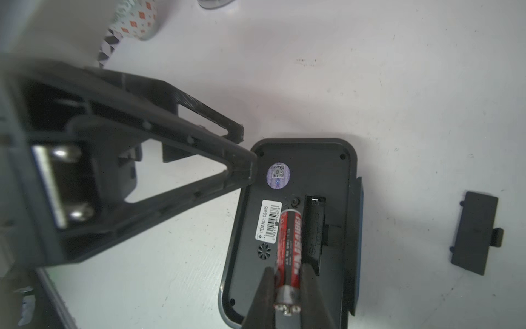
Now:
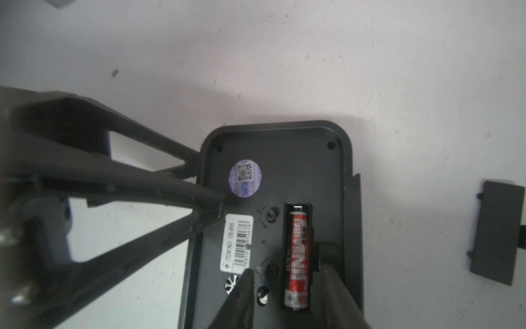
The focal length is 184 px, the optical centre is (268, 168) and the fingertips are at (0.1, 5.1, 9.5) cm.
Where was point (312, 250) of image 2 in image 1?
[323, 230]
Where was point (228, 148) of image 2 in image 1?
[268, 154]
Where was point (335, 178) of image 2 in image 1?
[344, 180]
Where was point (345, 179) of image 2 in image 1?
[350, 180]
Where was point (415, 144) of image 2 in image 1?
[410, 160]
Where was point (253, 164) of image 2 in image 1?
[284, 166]
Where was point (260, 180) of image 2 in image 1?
[289, 178]
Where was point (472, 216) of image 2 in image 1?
[454, 219]
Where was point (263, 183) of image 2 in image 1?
[291, 180]
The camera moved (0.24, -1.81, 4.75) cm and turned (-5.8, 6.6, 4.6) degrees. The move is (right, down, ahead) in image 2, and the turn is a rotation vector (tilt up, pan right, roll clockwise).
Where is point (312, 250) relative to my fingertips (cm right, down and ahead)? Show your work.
Same point in image 1: (323, 230)
Lens distortion: small
With the camera's turn undone = (323, 230) rotated by (5.8, -6.6, -4.6) degrees = (303, 205)
Shift in y = 205 - 250 = -45 px
Pixels from centre = 205 - 168 = 37 px
Depth = (focal length * move down - pixels from centre * move ahead) / shift = (184 * (-1.81) - 37 * 4.75) / (-45) = (-333.04 - 175.75) / (-45) = -508.79 / (-45) = 11.3 cm
Right of the camera: about 2.7 cm
Down from the camera: about 4.7 cm
From the fingertips = (right, down, depth) - fingertips = (2.7, 4.7, 11.3) - (0.1, 5.1, 9.5) = (2.6, -0.4, 1.8) cm
Between the fingers? no
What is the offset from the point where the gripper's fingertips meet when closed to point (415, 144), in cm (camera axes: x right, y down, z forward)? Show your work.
Same point in image 1: (410, 160)
Lens distortion: small
With the camera's turn undone = (410, 160) rotated by (5.8, -6.6, -4.6) degrees = (379, 133)
Shift in x = 379 - 415 = -36 px
Pixels from centre = 379 - 268 = 111 px
Depth = (focal length * move right - pixels from centre * move ahead) / shift = (184 * 0.24 - 111 * 4.75) / (-36) = (44.16 - 527.25) / (-36) = -483.09 / (-36) = 13.4 cm
Right of the camera = (x - centre x) * depth / focal length = (415 - 268) * 13.4 / 184 = 10.7 cm
Down from the camera = (y - centre y) * depth / focal length = (144 - 168) * 13.4 / 184 = -1.7 cm
From the fingertips = (right, down, depth) - fingertips = (10.7, -1.7, 13.4) - (0.1, 5.1, 9.5) = (10.6, -6.8, 3.9) cm
Between the fingers? no
